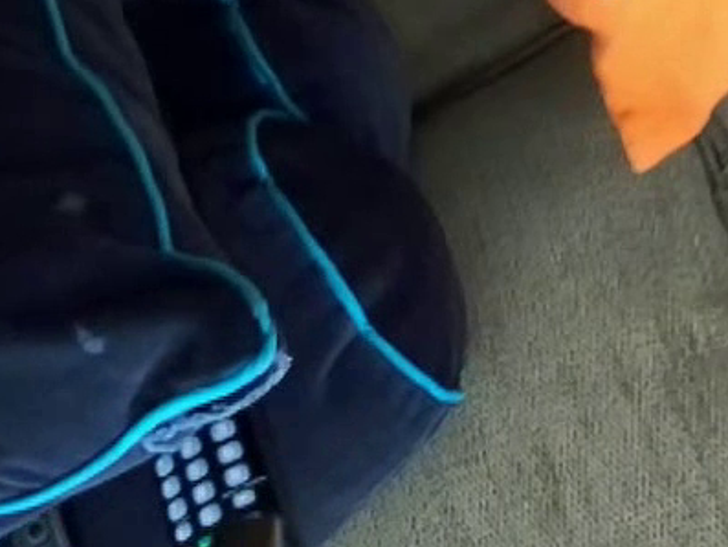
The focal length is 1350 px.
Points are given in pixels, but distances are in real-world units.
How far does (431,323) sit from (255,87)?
0.13m

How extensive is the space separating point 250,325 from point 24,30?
0.13m

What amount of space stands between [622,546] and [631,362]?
84 mm

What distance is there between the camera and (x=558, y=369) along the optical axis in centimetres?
59.8

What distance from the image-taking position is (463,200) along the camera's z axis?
65.9 cm

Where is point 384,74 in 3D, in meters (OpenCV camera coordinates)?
(0.010, -0.091, 0.634)

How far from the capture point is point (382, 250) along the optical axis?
1.712 feet

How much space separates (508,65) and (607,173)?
0.10 metres

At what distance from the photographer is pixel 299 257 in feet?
1.62

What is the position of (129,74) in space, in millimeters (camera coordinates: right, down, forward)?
(-70, -59, 412)

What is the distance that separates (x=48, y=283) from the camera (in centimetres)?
34.1

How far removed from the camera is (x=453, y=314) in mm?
557

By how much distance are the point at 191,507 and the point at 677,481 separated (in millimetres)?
223

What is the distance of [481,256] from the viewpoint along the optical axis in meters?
0.64

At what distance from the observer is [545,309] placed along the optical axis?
0.61 metres

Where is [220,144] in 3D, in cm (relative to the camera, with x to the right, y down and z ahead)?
(-5.4, -4.8, 51.5)

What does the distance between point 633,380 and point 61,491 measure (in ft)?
0.99

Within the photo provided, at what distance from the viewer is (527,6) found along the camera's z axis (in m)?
0.70
